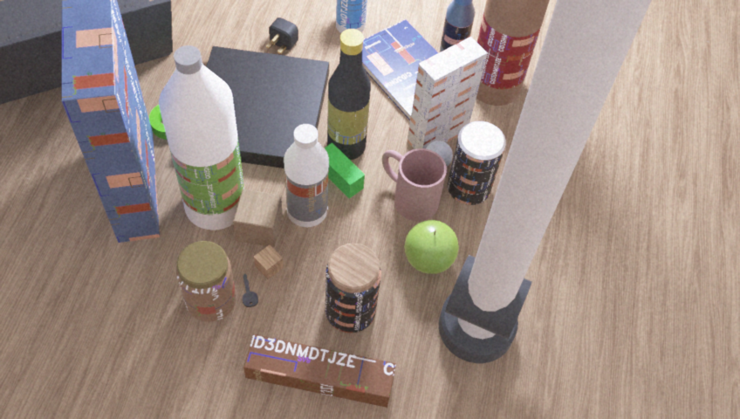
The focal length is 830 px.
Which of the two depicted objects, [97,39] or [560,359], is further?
[560,359]

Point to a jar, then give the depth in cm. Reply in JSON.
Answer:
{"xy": [206, 281], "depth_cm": 101.1}

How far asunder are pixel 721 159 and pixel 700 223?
0.133 meters

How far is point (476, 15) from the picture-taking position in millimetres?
1435

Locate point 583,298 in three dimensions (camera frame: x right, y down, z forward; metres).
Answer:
(0.296, 0.124, 1.149)

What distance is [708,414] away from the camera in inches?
42.08

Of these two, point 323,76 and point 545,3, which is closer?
point 545,3

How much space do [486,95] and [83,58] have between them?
2.087 feet

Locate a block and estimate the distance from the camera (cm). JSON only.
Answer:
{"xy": [344, 172], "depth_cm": 119.7}

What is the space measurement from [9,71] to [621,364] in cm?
94.0

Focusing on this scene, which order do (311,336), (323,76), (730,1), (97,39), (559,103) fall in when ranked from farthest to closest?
(730,1) > (323,76) > (311,336) > (97,39) > (559,103)

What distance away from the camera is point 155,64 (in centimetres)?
133.5

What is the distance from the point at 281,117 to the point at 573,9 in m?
0.755

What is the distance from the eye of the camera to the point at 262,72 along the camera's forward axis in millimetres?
1299

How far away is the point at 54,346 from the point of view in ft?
3.509

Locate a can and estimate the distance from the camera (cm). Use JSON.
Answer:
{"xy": [476, 162], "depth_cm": 112.9}

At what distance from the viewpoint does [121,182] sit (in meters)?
1.041

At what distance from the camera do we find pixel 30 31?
1.341 metres

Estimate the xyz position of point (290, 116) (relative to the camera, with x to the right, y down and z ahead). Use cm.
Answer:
(-12.1, -14.1, 125.5)

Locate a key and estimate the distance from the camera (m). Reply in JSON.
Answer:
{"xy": [249, 295], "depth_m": 1.120}

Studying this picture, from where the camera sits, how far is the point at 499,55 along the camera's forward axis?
1.234 meters
